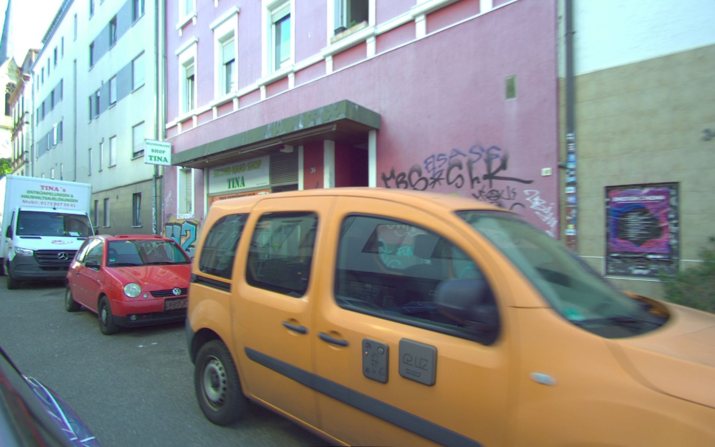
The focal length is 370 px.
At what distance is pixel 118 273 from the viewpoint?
553 centimetres

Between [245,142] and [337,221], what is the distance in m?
6.70

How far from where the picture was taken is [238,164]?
10.3 m

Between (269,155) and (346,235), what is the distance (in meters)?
7.59

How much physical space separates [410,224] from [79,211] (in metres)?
13.6

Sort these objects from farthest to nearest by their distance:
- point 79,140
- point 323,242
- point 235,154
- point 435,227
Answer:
point 79,140 → point 235,154 → point 323,242 → point 435,227

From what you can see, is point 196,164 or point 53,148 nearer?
point 196,164

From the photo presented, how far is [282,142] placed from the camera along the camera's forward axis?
7.60 meters

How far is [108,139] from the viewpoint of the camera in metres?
18.4

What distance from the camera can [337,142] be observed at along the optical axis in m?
8.02

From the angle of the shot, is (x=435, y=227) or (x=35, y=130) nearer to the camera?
(x=435, y=227)

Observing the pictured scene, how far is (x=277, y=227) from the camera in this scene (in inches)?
104

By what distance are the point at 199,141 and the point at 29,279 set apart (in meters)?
5.67

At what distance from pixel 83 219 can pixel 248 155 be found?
20.2 feet

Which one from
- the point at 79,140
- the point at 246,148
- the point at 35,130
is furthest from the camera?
the point at 35,130

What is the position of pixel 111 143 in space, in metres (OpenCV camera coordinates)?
(-11.91, -3.81, 18.40)

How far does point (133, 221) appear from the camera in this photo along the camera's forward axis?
16.0 m

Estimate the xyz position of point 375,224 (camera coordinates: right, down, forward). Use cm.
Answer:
(13, 1, 204)

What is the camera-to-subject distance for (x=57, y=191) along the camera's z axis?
11.7 metres

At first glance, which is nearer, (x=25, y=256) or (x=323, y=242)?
(x=323, y=242)

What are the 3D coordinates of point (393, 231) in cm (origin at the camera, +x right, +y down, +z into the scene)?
(22, 4, 196)

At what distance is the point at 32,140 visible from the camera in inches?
1310

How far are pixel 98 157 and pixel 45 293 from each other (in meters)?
13.0
